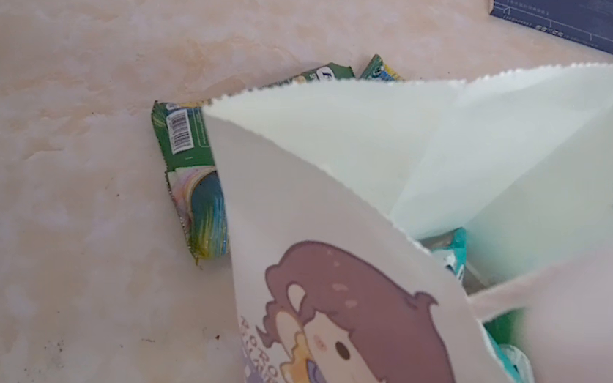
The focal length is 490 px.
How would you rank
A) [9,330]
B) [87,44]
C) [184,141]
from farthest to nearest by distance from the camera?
[87,44]
[184,141]
[9,330]

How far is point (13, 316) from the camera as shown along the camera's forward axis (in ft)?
1.086

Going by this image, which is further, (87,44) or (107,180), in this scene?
(87,44)

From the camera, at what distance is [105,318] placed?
337 mm

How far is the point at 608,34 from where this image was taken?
1.737 ft

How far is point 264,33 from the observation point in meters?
0.468

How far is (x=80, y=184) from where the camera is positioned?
37.7 centimetres

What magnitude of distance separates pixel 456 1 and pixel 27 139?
0.422 meters

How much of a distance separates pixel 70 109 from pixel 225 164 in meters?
0.338

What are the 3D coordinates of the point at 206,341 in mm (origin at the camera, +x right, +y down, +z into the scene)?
(-66, 96, 337)

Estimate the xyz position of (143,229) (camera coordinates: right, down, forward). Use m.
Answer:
(-0.115, 0.027, 0.367)

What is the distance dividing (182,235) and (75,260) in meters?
0.070

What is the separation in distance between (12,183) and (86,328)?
0.116 metres

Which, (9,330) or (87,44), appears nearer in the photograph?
(9,330)

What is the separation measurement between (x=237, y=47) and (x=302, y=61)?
0.058 metres

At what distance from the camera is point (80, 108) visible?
40.7 centimetres

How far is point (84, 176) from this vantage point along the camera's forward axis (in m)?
0.380

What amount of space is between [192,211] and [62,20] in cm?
20.9

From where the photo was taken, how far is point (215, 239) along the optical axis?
0.344 meters

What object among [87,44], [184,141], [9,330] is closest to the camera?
[9,330]

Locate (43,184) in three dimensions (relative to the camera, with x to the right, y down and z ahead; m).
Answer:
(-0.185, -0.003, 0.373)

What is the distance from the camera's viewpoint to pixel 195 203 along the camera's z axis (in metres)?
0.355
